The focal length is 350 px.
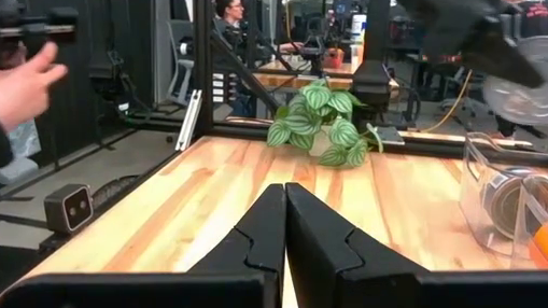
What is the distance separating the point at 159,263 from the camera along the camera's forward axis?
1.247ft

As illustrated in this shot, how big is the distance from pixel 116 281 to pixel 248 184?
0.549 m

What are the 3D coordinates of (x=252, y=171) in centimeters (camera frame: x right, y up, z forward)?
(-4.0, -3.2, 63.7)

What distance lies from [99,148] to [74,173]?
0.591 metres

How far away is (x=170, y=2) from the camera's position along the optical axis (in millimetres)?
3473

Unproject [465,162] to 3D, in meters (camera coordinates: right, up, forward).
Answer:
(0.281, -0.012, 0.527)

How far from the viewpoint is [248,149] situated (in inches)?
29.86

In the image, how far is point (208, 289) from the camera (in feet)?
0.113

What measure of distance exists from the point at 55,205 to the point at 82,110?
9.578 ft

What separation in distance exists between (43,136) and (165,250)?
268.7cm

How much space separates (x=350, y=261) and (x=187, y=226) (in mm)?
414

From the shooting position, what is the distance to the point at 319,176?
2.067 ft

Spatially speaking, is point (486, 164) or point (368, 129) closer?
point (486, 164)

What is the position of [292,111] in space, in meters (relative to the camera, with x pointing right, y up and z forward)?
(0.035, 0.084, 0.690)

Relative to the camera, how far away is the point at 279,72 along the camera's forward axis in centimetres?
187.8

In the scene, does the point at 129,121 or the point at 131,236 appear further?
the point at 129,121

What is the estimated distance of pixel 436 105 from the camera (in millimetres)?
4513

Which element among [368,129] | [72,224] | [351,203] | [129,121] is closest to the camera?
[72,224]

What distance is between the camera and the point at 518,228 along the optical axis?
0.370 meters

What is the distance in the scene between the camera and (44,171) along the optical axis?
8.437ft

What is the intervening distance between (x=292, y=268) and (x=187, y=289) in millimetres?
63

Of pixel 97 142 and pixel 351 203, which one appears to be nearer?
pixel 351 203

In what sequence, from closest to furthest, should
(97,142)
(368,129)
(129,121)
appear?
(368,129) < (129,121) < (97,142)
